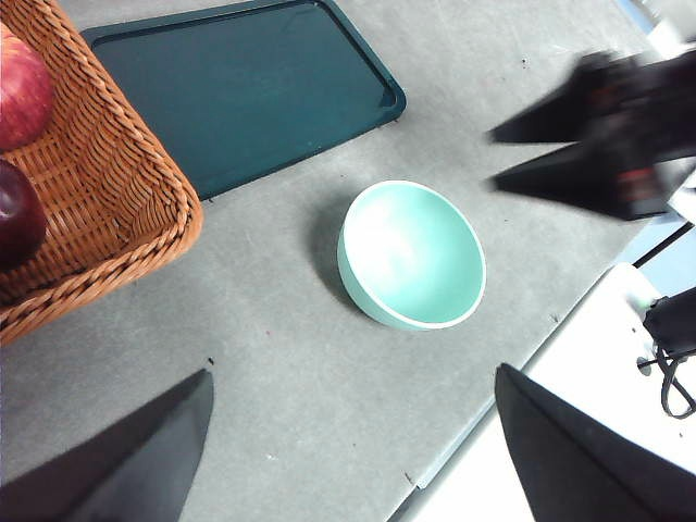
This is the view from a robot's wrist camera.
In a selfie-style mirrored version of this photo, is the basket at pixel (110, 218) on the left side?
[A] no
[B] yes
Answer: [A]
Would turning the camera to the right make the basket at pixel (110, 218) drift toward the edge of the frame?
[A] yes
[B] no
Answer: [A]
